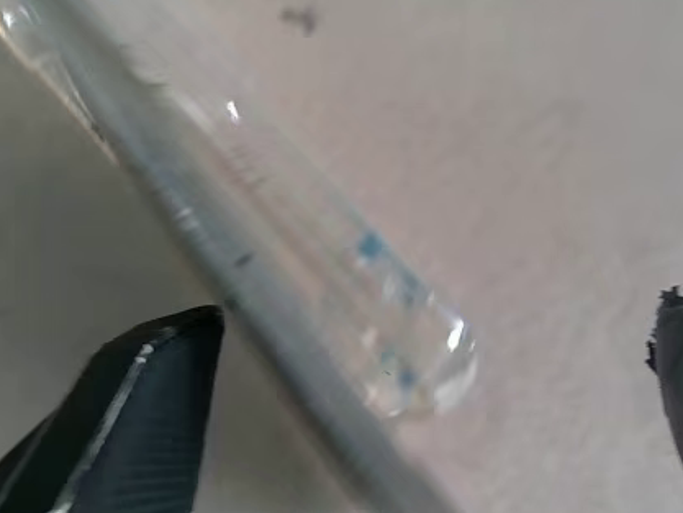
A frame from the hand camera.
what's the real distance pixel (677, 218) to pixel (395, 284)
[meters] 0.064 m.
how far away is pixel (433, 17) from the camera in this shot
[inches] 5.8 in.
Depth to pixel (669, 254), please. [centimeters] 13.6 cm.
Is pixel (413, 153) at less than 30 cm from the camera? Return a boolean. True
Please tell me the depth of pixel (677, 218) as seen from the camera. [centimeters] 13.8 cm.
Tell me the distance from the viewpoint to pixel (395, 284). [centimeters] 13.1 cm.
